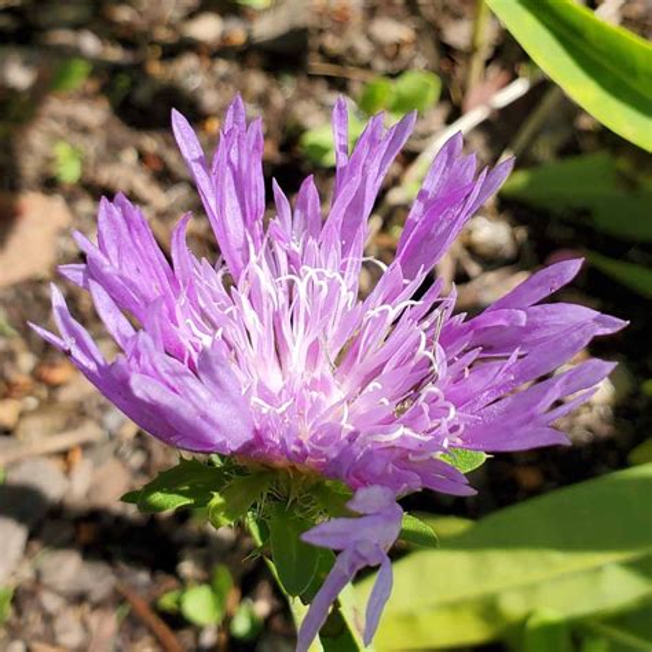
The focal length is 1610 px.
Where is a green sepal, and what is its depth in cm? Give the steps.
Location: (178, 487)
Edge pixels: (124, 501), (223, 475)
Size in the image = √((223 - 124)² + (501 - 475)²) = 102 px
Actual size ≈ 1.1 cm
Distance = focal length · actual size / size in the image = 1610 · 1.1 / 102 = 17.4 cm
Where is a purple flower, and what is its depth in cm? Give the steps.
Location: (323, 337)
Edge pixels: (63, 267), (579, 403)
Size in the image = √((579 - 63)² + (403 - 267)²) = 534 px
Actual size ≈ 5.8 cm
Distance = focal length · actual size / size in the image = 1610 · 5.8 / 534 = 17.5 cm
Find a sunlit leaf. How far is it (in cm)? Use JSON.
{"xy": [237, 498], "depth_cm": 16.6}
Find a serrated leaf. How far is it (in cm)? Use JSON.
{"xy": [292, 550], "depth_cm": 16.4}
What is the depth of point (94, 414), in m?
0.26
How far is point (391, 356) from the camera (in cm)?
18.0
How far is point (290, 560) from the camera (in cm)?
16.3
